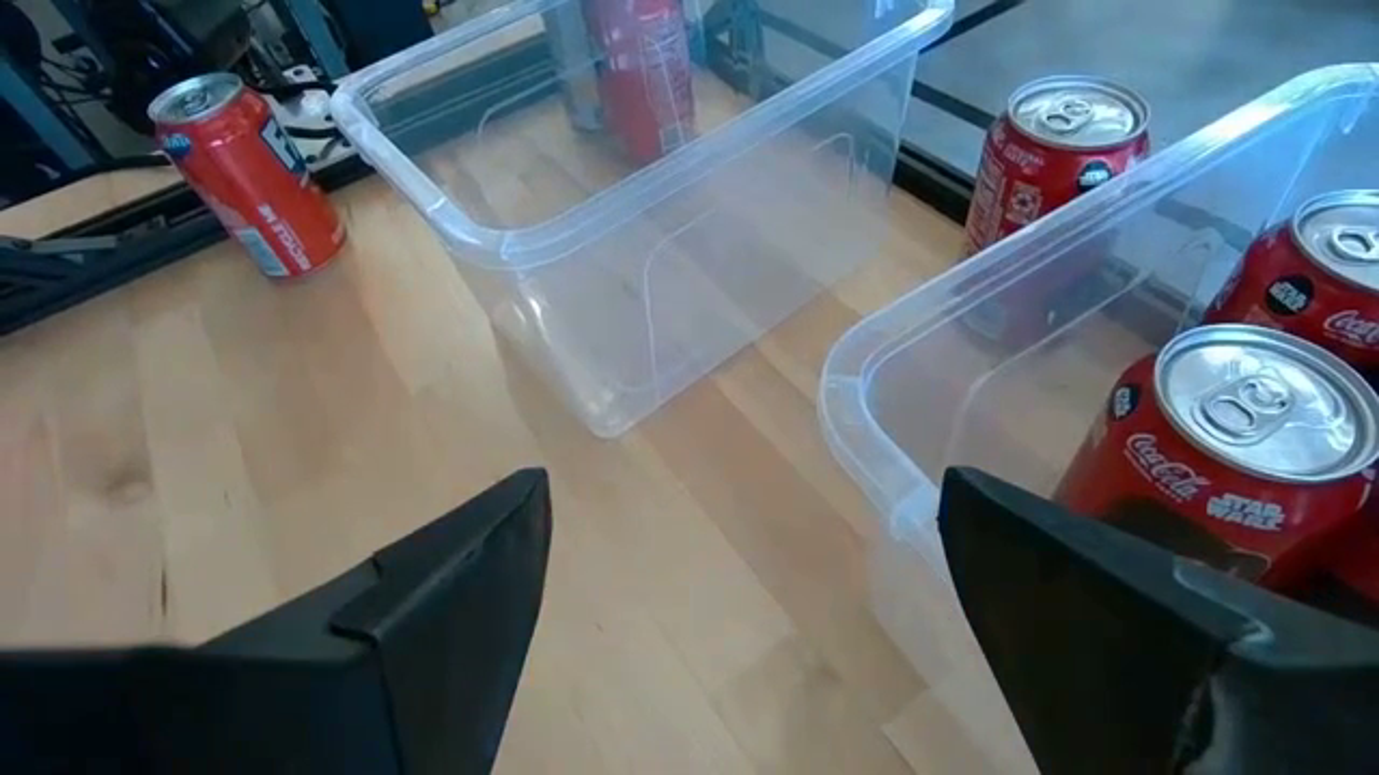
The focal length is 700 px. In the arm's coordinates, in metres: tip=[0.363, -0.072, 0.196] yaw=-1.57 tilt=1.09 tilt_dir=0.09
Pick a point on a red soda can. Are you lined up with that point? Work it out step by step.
Red soda can: pixel (1300, 289)
Where the gripper would land if lowered vertically: below the picture
Error right in the picture: about 0.179 m
Error up in the picture: about 0.118 m
Picture right, in the arm's axes = (cos(yaw), sin(yaw)) = (cos(-1.57), sin(-1.57)) = (0.001, -1.000)
Picture up, in the arm's axes = (-sin(yaw), cos(yaw)) = (1.000, 0.001)
Move = error right * picture right + error up * picture up = 0.179 * (0.001, -1.000) + 0.118 * (1.000, 0.001) = (0.118, -0.179) m
Goal = tip + move = (0.363, -0.072) + (0.118, -0.179) = (0.481, -0.251) m
Distance to move = sqrt(0.118^2 + (-0.179)^2) = 0.214 m
Lined up (within 0.02 m)? 0.214 >= 0.02, so no
